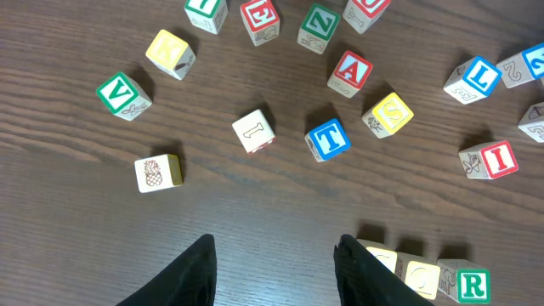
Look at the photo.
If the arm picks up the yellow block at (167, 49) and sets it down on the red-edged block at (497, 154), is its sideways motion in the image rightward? Yes.
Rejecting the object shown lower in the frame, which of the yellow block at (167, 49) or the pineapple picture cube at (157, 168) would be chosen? The yellow block.
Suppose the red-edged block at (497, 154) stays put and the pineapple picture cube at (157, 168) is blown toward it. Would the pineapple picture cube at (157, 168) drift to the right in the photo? Yes.
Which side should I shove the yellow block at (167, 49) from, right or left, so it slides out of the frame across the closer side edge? Right.
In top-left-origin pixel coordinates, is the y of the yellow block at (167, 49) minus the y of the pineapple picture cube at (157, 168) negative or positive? Negative.
